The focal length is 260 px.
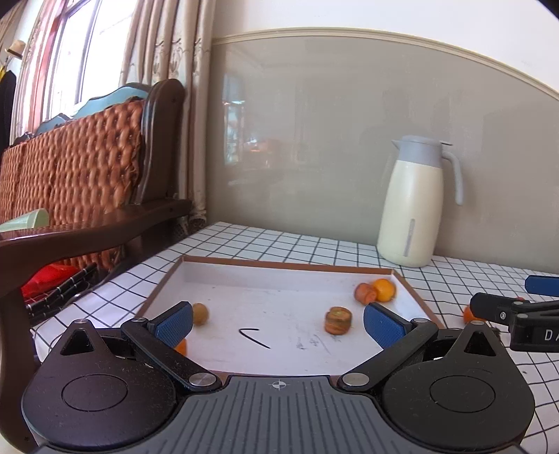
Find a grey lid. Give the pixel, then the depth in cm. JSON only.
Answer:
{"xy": [420, 152], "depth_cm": 44.5}

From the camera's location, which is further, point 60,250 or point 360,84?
point 360,84

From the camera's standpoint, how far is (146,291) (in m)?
0.356

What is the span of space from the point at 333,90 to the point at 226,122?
30.7 cm

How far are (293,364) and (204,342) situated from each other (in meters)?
0.101

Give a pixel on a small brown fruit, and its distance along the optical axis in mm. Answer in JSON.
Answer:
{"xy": [200, 313], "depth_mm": 291}

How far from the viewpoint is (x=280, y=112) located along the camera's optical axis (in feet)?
2.059

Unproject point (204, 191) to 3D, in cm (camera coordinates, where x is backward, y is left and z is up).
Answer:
(-72.5, 21.4, 14.2)

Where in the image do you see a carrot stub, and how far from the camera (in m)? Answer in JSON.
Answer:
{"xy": [338, 320], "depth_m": 0.297}

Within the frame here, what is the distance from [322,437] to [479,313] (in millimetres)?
187

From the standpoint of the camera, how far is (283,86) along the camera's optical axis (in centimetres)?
60.3

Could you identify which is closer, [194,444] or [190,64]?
[194,444]

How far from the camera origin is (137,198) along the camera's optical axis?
564 mm

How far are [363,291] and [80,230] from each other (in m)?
0.466

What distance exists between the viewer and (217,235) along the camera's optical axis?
24.32 inches

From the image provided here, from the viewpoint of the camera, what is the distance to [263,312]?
33.6 centimetres

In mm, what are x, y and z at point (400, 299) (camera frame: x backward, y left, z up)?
(-347, -178, -84)

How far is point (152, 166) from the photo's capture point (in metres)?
0.575

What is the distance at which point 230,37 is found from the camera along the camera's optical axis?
0.585 metres

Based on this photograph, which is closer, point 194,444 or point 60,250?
point 194,444
